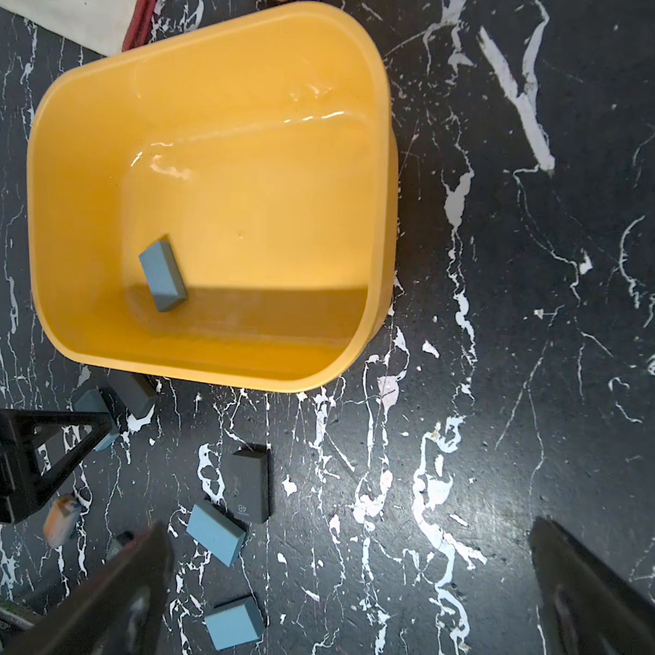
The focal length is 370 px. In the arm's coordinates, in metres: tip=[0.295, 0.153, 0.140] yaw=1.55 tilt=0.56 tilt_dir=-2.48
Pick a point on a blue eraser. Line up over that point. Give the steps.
Blue eraser: at (212, 528)
Going straight down, the gripper lands at: (440, 417)
Gap right in the picture: about -0.163 m
Gap up in the picture: about -0.091 m
Picture right, in the arm's axes = (cos(yaw), sin(yaw)) = (cos(1.55), sin(1.55)) = (0.021, 1.000)
Picture up, in the arm's axes = (-sin(yaw), cos(yaw)) = (-1.000, 0.021)
Move = gap right * picture right + gap up * picture up = -0.163 * (0.021, 1.000) + (-0.091) * (-1.000, 0.021) = (0.088, -0.165) m
New position = tip + move = (0.295, 0.153) + (0.088, -0.165) = (0.383, -0.012) m
Length of the move = sqrt(0.088^2 + (-0.165)^2) = 0.187 m
Lined up to begin with (within 0.02 m)? 0.187 >= 0.02, so no
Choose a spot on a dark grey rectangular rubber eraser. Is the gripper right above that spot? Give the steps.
Dark grey rectangular rubber eraser: at (158, 257)
Going straight down, the gripper lands at: (440, 417)
Gap right in the picture: about -0.203 m
Gap up in the picture: about 0.094 m
Picture right, in the arm's axes = (cos(yaw), sin(yaw)) = (cos(1.55), sin(1.55)) = (0.021, 1.000)
Picture up, in the arm's axes = (-sin(yaw), cos(yaw)) = (-1.000, 0.021)
Move = gap right * picture right + gap up * picture up = -0.203 * (0.021, 1.000) + 0.094 * (-1.000, 0.021) = (-0.098, -0.201) m
New position = tip + move = (0.295, 0.153) + (-0.098, -0.201) = (0.197, -0.048) m
Length of the move = sqrt((-0.098)^2 + (-0.201)^2) = 0.224 m
Lined up (within 0.02 m)? 0.224 >= 0.02, so no
